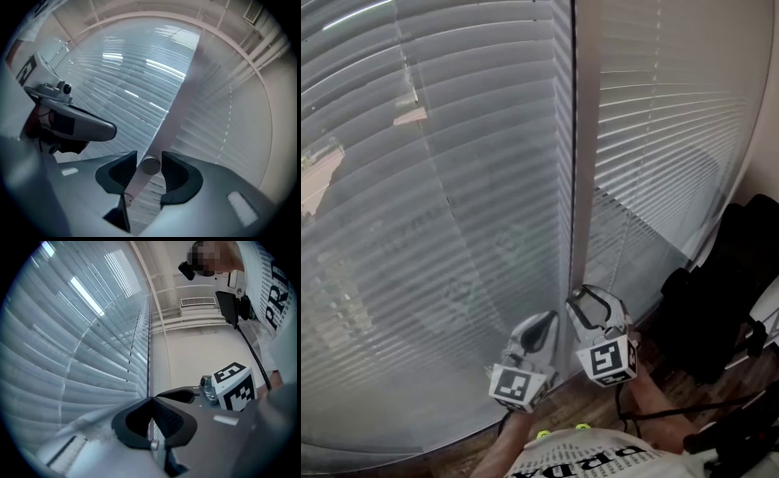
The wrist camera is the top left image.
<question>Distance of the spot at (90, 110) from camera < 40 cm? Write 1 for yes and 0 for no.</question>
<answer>1</answer>
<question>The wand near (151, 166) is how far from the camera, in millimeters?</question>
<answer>roughly 91 mm</answer>
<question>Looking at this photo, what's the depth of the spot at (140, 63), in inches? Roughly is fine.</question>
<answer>roughly 8 in</answer>
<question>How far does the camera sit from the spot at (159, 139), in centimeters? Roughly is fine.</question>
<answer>roughly 11 cm</answer>
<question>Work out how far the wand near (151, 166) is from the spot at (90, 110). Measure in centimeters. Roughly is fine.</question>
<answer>roughly 22 cm</answer>
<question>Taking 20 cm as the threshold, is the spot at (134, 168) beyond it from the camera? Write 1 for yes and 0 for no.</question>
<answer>0</answer>
